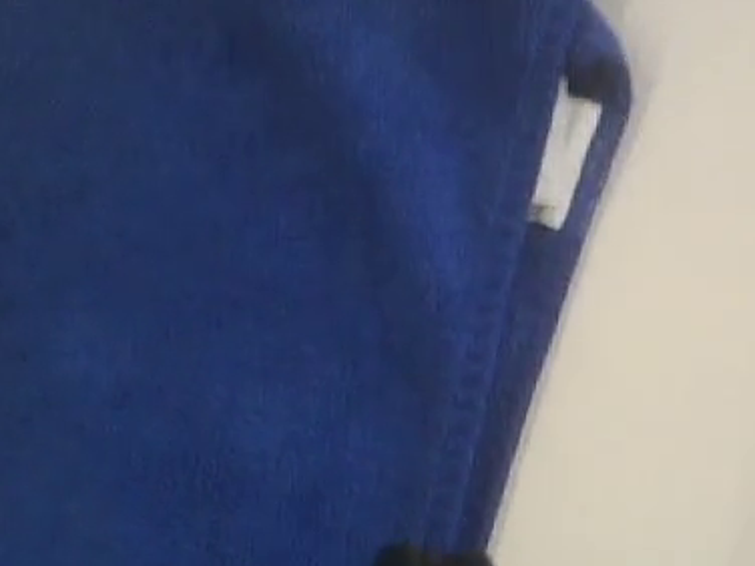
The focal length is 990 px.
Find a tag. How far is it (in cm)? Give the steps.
Position in the image: (553, 163)
Opposite edges: (548, 225), (580, 99)
Size in the image = sqrt((580 - 548)**2 + (225 - 99)**2) = 130 px
Physical size ~ 2.5 cm
Distance from the camera = focal length * physical size / size in the image = 990 * 2.5 / 130 = 19.0 cm
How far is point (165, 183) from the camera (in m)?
0.205
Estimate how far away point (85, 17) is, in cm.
20.8
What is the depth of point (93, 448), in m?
0.201
